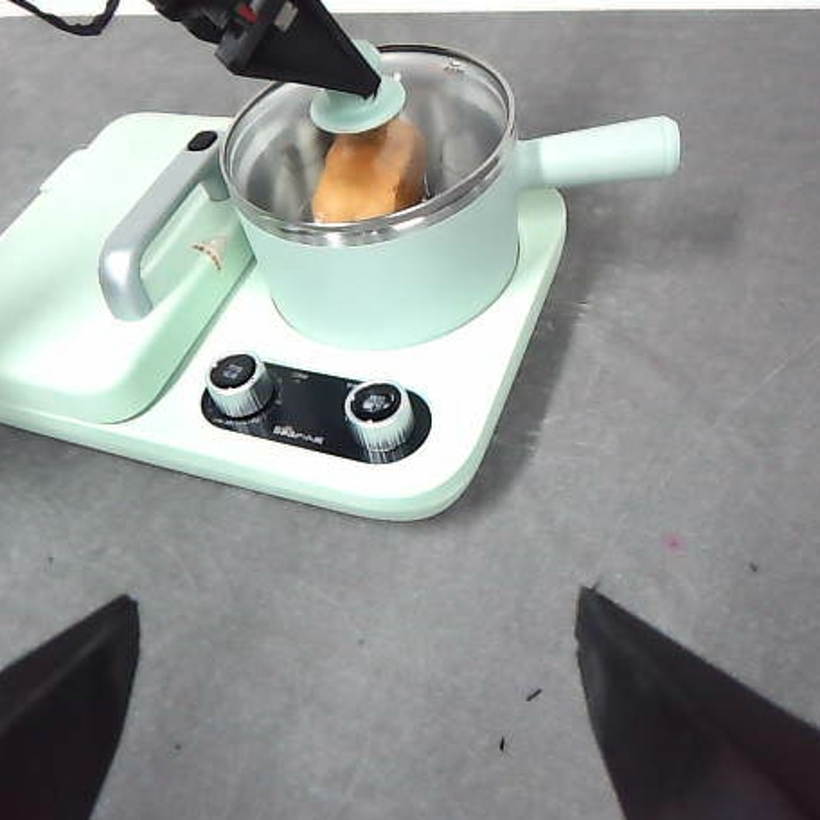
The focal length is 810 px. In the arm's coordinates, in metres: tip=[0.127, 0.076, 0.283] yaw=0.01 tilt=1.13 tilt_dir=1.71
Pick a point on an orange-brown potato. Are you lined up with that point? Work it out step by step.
Orange-brown potato: pixel (369, 168)
Spot straight below the gripper: below the picture
Offset right in the picture ~ -0.024 m
Offset up in the picture ~ 0.320 m
Picture right, in the arm's axes = (cos(yaw), sin(yaw)) = (cos(0.01), sin(0.01)) = (1.000, 0.010)
Picture up, in the arm's axes = (-sin(yaw), cos(yaw)) = (-0.010, 1.000)
Move = offset right * picture right + offset up * picture up = -0.024 * (1.000, 0.010) + 0.320 * (-0.010, 1.000) = (-0.027, 0.320) m
Goal = tip + move = (0.127, 0.076) + (-0.027, 0.320) = (0.100, 0.396) m
Distance to move = sqrt((-0.027)**2 + 0.320**2) = 0.321 m
Lined up (within 0.02 m)? 0.321 >= 0.02, so no
